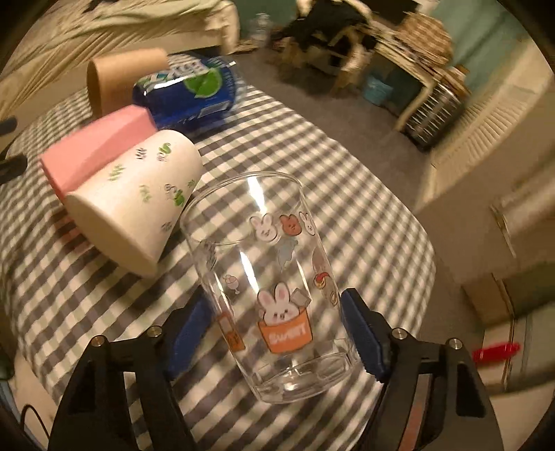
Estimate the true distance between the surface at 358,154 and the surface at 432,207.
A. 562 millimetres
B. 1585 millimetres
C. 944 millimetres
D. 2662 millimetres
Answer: A
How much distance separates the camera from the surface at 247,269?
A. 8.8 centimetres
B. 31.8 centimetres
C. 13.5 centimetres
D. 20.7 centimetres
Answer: A
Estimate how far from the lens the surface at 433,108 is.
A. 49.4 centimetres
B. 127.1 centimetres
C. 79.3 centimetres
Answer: B
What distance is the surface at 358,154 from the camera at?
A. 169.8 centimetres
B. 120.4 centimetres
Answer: B
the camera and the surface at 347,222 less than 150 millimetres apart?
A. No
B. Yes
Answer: A
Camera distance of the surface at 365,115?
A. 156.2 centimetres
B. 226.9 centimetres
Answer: A
